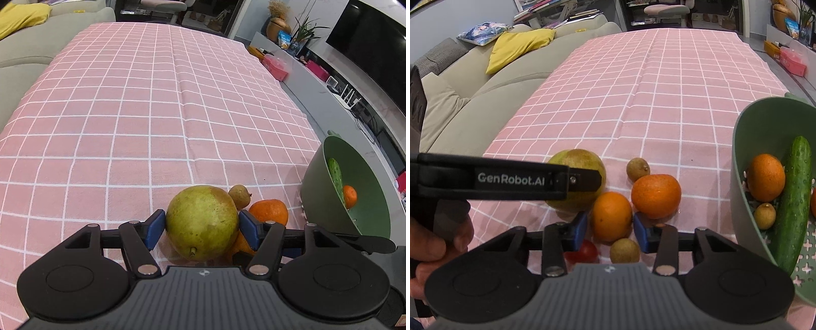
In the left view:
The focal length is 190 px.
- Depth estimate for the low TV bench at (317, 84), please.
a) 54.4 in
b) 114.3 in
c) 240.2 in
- a
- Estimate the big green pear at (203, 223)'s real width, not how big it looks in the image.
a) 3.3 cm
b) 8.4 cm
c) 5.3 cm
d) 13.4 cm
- c
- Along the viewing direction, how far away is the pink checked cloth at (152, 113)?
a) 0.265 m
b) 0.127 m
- a
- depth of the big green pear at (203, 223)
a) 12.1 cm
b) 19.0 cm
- a
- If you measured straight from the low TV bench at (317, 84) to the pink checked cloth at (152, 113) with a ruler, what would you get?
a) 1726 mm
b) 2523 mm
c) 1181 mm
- a
